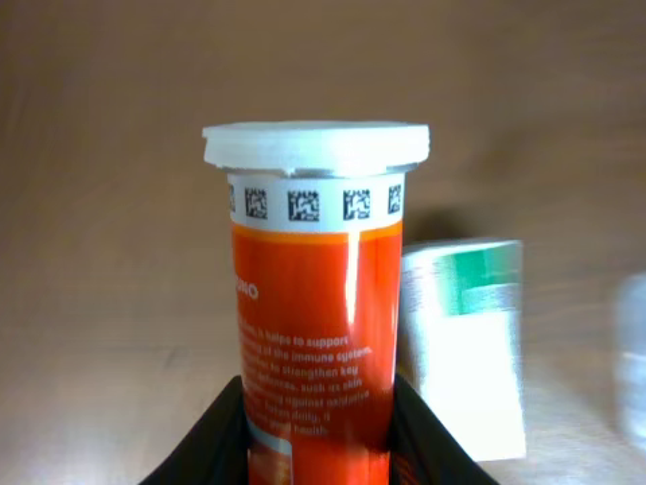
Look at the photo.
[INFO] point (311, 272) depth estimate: 0.065 m.
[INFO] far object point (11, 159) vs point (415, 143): Point (11, 159).
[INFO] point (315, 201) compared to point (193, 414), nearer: Point (315, 201).
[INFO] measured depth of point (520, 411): 0.269 m.
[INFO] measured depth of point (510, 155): 0.259 m.
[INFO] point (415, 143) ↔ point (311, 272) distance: 0.024 m.
